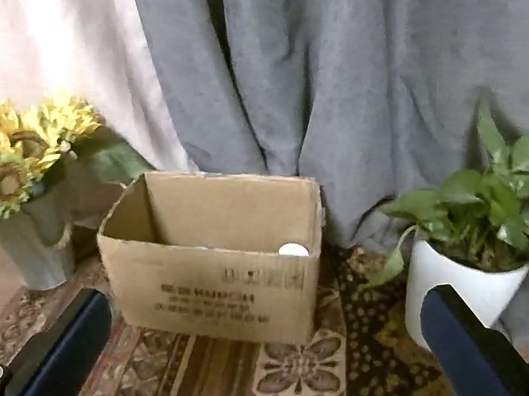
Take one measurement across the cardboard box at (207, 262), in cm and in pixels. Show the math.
Physical span ≈ 19.8 cm
Opposite edges: (203, 335), (213, 174)
Span in pixels = √((213 − 203)² + (335 − 174)²) = 161 px
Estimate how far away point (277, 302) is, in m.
0.385
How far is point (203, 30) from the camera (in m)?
0.403
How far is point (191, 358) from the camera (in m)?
0.412
